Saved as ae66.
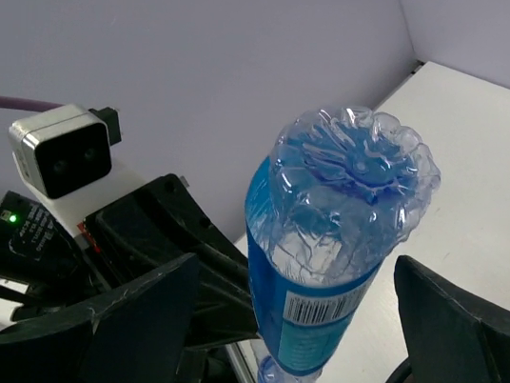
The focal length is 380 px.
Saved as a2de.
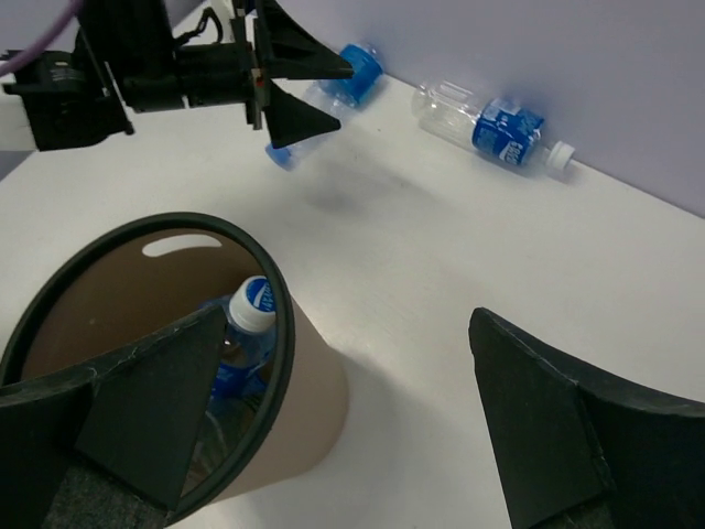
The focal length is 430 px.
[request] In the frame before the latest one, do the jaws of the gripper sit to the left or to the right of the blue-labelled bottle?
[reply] left
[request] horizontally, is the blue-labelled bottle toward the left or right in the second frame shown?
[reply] right
